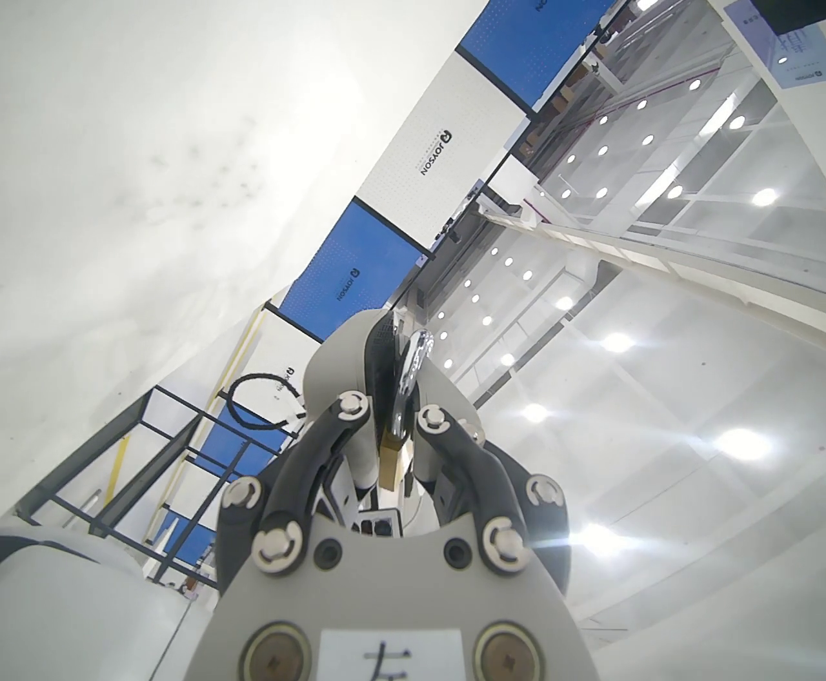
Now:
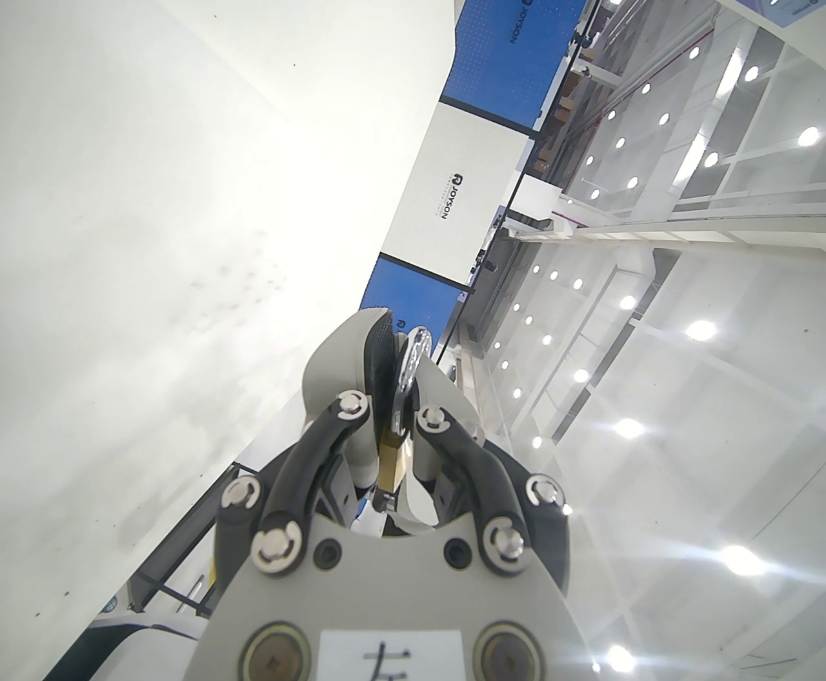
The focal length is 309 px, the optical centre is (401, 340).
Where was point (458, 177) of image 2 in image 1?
[447, 134]
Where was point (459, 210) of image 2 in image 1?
[439, 170]
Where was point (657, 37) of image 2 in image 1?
[668, 57]
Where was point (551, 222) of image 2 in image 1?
[520, 209]
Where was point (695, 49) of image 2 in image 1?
[697, 81]
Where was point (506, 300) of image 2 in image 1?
[460, 274]
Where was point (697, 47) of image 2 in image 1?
[699, 80]
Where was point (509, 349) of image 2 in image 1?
[450, 322]
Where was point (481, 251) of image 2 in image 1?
[450, 220]
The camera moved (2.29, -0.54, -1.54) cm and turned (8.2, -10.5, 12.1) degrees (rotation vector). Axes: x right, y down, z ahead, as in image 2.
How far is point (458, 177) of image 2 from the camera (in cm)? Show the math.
Match in image 1: (447, 134)
Lens distortion: small
Corrected for the turn = (447, 134) rotated by (-8.2, 10.5, -12.1) degrees = (462, 177)
Disparity in x = 462 − 458 = 4 px, too small to triangulate
Depth by eye ≈ 266.6 cm
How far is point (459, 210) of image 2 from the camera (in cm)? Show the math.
Match in image 1: (439, 170)
Lens distortion: small
Corrected for the turn = (439, 170) rotated by (-8.2, 10.5, -12.1) degrees = (462, 210)
Disparity in x = 462 − 459 = 3 px, too small to triangulate
Depth by eye ≈ 277.0 cm
